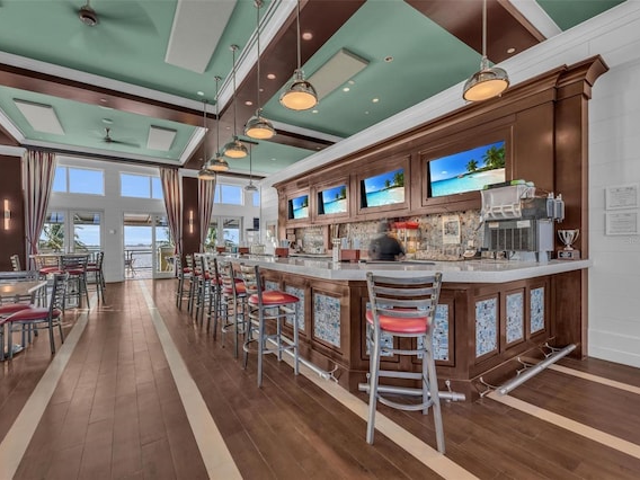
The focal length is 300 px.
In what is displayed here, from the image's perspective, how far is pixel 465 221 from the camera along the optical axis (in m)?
4.64

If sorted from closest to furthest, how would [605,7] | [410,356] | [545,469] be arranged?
[545,469]
[410,356]
[605,7]

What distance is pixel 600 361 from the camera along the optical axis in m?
3.48

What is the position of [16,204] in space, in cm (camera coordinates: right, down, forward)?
(-847, -99, 782)

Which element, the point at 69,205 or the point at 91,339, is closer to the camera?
the point at 91,339

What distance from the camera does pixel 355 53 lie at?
4.13 metres

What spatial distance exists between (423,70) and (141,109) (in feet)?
16.5

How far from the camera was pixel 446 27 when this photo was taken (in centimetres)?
333

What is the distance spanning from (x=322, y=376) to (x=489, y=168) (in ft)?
11.4

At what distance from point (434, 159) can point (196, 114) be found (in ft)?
14.8

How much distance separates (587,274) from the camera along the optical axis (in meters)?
3.60

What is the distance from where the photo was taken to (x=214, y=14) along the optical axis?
130 inches

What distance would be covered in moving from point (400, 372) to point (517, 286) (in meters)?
1.61

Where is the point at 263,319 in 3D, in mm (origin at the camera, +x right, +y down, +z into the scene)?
(-579, 796, 2950)

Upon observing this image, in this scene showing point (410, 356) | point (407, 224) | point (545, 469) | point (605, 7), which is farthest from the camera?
point (407, 224)

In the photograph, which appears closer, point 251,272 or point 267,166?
point 251,272

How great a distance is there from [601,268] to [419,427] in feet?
9.71

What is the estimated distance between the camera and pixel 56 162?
868cm

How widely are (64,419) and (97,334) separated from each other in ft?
8.06

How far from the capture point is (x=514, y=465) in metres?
1.83

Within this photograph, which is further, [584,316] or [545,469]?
[584,316]

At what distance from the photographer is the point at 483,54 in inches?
111

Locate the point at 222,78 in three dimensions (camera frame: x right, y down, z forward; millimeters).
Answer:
(-1622, -2666, 4827)
